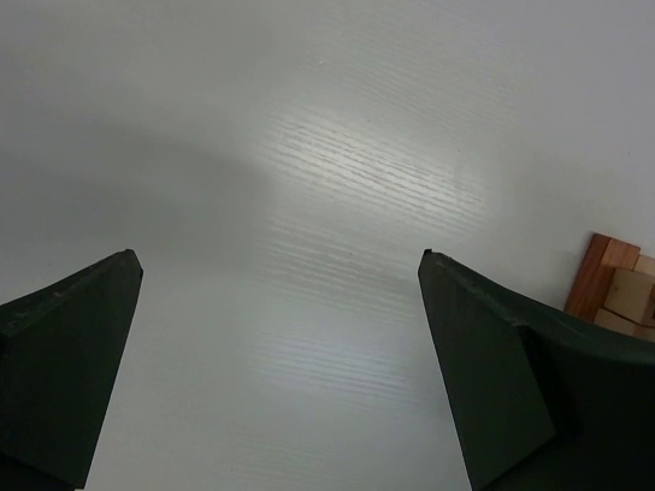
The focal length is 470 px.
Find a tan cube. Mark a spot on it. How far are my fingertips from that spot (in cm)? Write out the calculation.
Where the fingertips would meet: pixel (276, 261), depth ≈ 14.9 cm
Tan cube: pixel (629, 301), depth ≈ 31.5 cm
Ahead = object depth - fingertip depth = 31.5 - 14.9 = 16.6 cm
Right of the fingertips ≈ 23.0 cm
Down from the fingertips ≈ 4.8 cm
Straight-line distance = √(ahead² + right² + down²) = √(16.6² + 23.0² + 4.8²) = 28.8 cm
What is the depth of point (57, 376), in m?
0.098
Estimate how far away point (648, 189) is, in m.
0.340
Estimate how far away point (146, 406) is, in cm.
29.0
